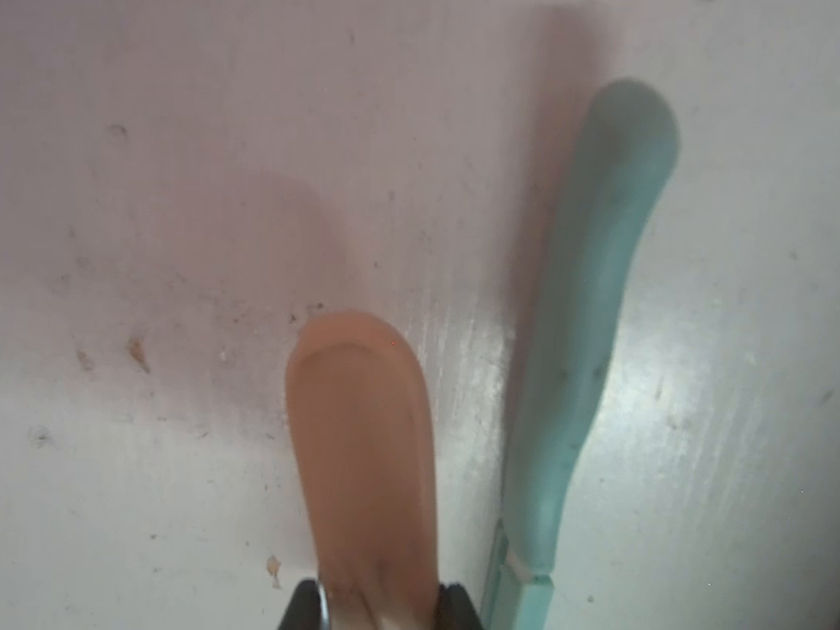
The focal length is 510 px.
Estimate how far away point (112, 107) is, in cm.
8.7
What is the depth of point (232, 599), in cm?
13.7
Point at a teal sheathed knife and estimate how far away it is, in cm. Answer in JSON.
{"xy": [627, 144], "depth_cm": 7.8}
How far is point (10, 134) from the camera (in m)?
0.09
